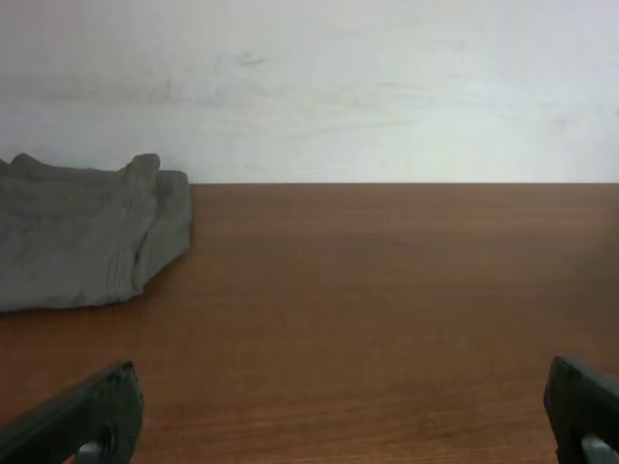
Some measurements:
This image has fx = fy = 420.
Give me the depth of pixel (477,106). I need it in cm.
Around 58.3 cm

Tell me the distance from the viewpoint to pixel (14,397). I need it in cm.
Around 30.5 cm

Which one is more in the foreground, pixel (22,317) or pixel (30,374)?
Pixel (30,374)

